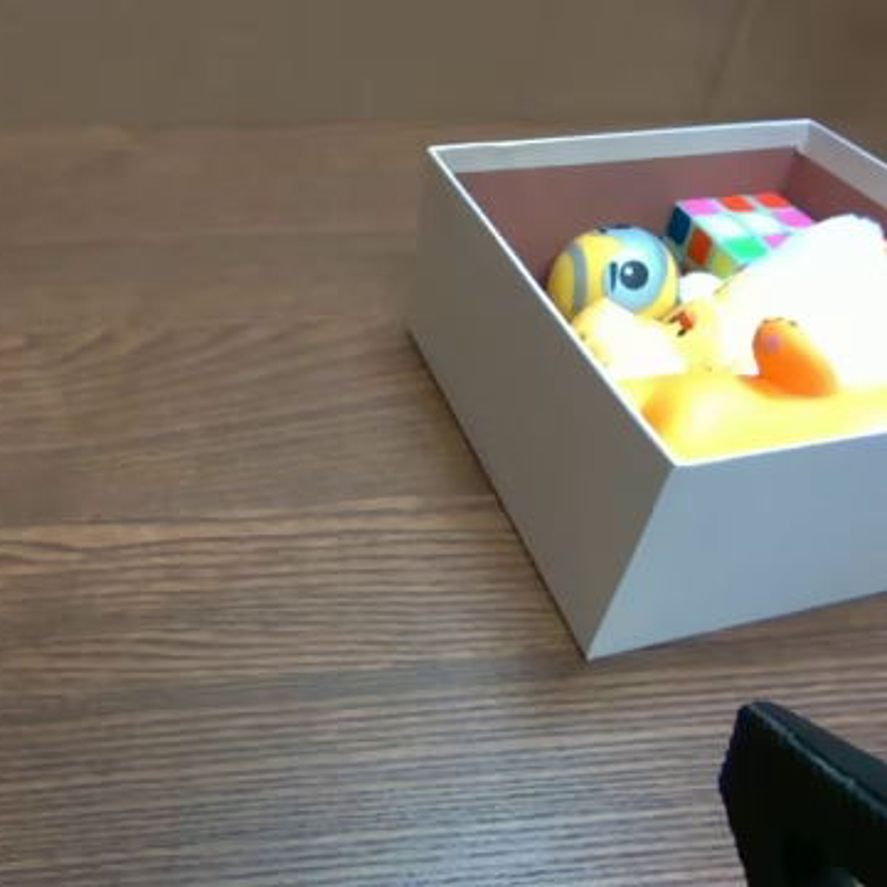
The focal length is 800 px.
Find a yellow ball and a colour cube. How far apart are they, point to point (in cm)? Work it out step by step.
Yellow ball: at (614, 267), depth ≈ 34.4 cm
Colour cube: at (723, 230), depth ≈ 35.8 cm
Gap across the image ≈ 5.7 cm
Depth gap = 35.8 − 34.4 = 1.4 cm
Distance = √(gap across the image² + depth gap²) = √(5.7² + 1.4²) = 5.9 cm
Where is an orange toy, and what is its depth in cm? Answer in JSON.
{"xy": [723, 415], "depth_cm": 25.9}
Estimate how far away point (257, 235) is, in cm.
45.4
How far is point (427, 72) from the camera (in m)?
0.564
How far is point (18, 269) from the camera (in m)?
0.420
